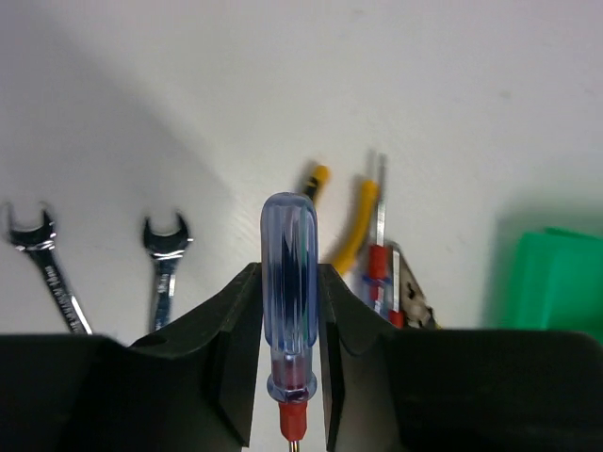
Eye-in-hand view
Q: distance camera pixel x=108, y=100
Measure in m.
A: 0.216 meters
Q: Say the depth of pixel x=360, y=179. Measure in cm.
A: 27.8 centimeters
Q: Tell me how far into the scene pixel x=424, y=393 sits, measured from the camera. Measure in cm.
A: 3.1 centimeters
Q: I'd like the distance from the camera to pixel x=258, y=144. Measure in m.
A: 0.249 meters
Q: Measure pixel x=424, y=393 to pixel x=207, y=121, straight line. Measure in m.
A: 0.233 meters
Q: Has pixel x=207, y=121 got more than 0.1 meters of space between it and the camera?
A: Yep
